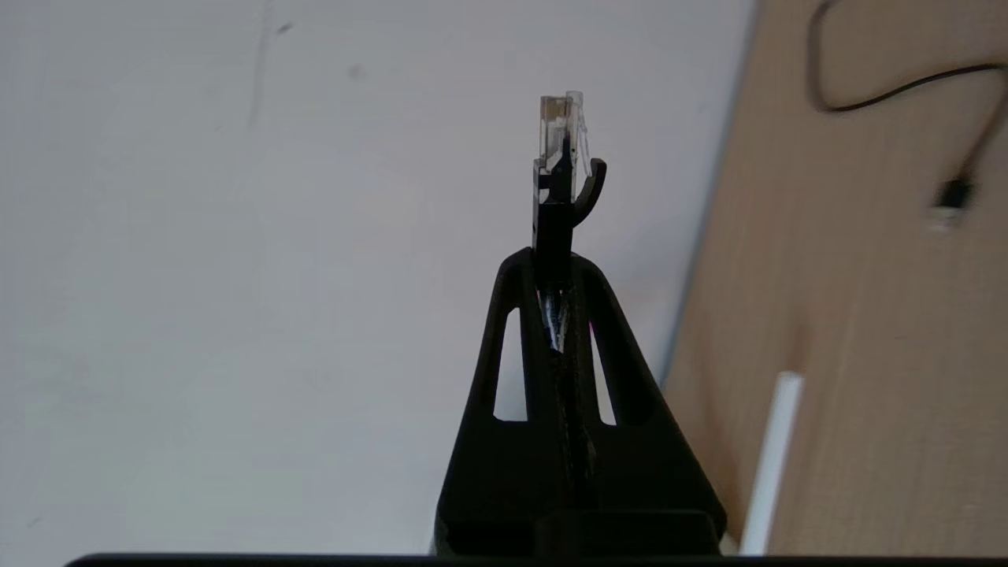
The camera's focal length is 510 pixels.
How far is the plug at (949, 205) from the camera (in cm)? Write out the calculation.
Real span ≈ 3.7 cm
Endpoints: (936, 229), (966, 176)
Span in pixels = √((966 − 936)² + (229 − 176)²) = 61 px
Depth = focal length × real span / span in pixels = 510 × 3.7 / 61 = 30.9 cm
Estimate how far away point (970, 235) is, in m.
0.313
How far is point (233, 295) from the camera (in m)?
0.313
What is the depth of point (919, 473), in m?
0.307
